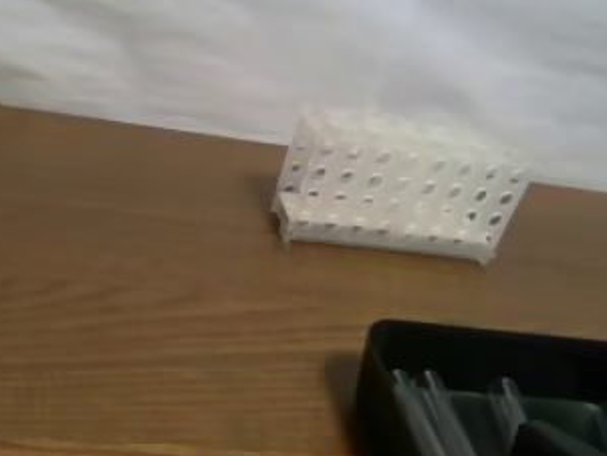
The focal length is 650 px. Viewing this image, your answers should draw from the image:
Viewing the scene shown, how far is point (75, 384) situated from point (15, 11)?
374 mm

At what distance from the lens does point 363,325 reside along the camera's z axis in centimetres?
44.0

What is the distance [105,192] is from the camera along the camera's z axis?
19.18 inches

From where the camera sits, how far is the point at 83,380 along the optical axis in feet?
1.055

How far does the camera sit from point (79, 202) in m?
0.465

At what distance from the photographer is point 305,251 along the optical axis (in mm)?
498

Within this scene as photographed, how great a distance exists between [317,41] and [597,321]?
0.330 metres

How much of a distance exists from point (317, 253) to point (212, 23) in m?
0.239

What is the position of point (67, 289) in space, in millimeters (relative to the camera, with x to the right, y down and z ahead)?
(-142, 37, 377)

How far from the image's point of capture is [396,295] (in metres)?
0.485

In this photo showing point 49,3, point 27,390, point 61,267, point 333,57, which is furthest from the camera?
point 333,57

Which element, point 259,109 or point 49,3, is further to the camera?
point 259,109

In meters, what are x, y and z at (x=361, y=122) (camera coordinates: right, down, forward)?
(0.041, -0.079, 0.504)

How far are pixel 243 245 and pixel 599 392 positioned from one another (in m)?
0.241

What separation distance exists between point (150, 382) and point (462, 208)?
29.1cm

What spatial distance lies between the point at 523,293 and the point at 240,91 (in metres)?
0.303

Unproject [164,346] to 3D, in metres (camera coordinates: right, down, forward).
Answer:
(-0.079, 0.067, 0.362)

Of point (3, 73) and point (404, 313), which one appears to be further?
point (3, 73)

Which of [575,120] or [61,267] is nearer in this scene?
[61,267]

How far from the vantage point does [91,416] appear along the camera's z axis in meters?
0.303

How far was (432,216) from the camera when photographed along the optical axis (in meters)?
0.523

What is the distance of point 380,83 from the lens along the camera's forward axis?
2.162ft

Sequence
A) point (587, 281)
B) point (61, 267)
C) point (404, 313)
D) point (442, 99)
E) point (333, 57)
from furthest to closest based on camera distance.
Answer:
point (442, 99)
point (333, 57)
point (587, 281)
point (404, 313)
point (61, 267)
